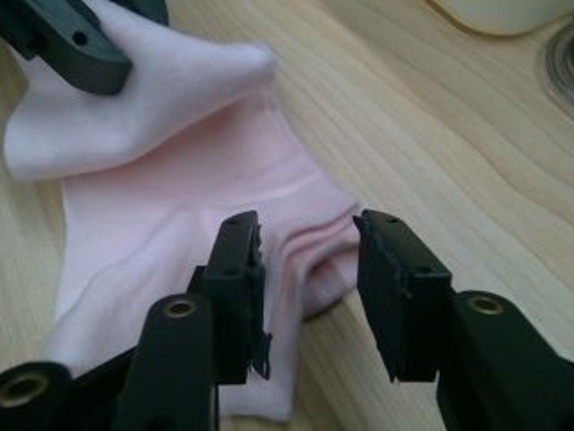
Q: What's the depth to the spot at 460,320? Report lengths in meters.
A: approx. 0.064 m
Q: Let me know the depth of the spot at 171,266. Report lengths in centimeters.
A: approx. 10.1 cm
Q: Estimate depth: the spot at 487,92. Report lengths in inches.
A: approx. 6.2 in
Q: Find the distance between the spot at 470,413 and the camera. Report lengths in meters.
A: approx. 0.062 m
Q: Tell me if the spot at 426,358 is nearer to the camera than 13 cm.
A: yes
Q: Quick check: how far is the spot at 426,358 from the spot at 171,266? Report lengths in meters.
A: approx. 0.064 m
